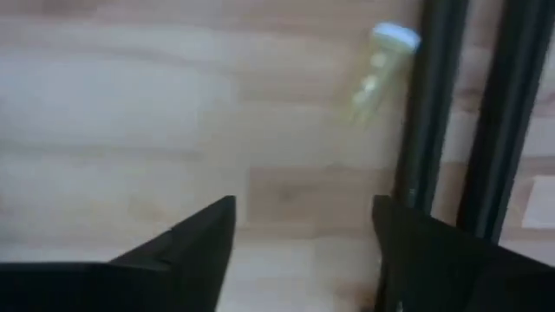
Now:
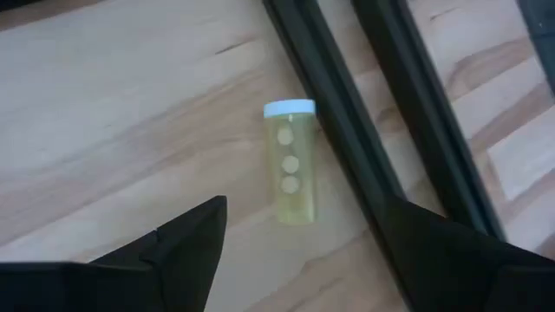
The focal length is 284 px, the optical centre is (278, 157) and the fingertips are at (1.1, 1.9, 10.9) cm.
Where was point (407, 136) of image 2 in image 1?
[473, 121]
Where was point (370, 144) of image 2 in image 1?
[440, 105]
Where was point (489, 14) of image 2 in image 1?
out of view
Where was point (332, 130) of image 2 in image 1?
[417, 76]
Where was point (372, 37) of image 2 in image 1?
[505, 18]
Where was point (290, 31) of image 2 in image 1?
out of view
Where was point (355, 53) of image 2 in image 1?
[480, 24]
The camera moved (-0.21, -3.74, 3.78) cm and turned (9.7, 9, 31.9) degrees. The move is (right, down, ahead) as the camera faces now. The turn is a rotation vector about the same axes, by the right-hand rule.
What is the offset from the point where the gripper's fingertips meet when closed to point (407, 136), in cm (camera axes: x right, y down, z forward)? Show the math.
Same point in image 1: (473, 121)
Lens distortion: small
Without the rotation = (473, 121) rotated by (-9.7, -9, -31.9) degrees = (381, 92)
Disparity in y = 92 - 136 = -44 px
Pixels from centre = 92 - 157 = -65 px
Depth = (focal length × move down - pixels from centre × move ahead) / disparity = (284 × (-3.74) - (-65) × 3.78) / (-44) = (-1062.16 - (-245.7)) / (-44) = -816.46 / (-44) = 18.6 cm
Right of the camera = (x - centre x) × depth / focal length = (407 - 278) × 18.6 / 284 = 8.4 cm
Down from the camera = (y - centre y) × depth / focal length = (136 - 157) × 18.6 / 284 = -1.4 cm
Offset = (right, down, depth) - fingertips = (8.4, -1.4, 18.6) - (1.1, 1.9, 10.9) = (7.3, -3.3, 7.7) cm
Between the fingers? no
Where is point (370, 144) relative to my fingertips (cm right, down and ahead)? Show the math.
Same point in image 1: (440, 105)
Lens distortion: small
Without the rotation = (440, 105) rotated by (-9.7, -9, -31.9) degrees = (349, 95)
Disparity in y = 95 - 144 = -49 px
Pixels from centre = 95 - 157 = -62 px
Depth = (focal length × move down - pixels from centre × move ahead) / disparity = (284 × (-3.74) - (-62) × 3.78) / (-49) = (-1062.16 - (-234.36)) / (-49) = -827.8 / (-49) = 16.9 cm
Right of the camera = (x - centre x) × depth / focal length = (370 - 278) × 16.9 / 284 = 5.5 cm
Down from the camera = (y - centre y) × depth / focal length = (144 - 157) × 16.9 / 284 = -0.8 cm
Offset = (right, down, depth) - fingertips = (5.5, -0.8, 16.9) - (1.1, 1.9, 10.9) = (4.4, -2.7, 6.0) cm
Between the fingers? no
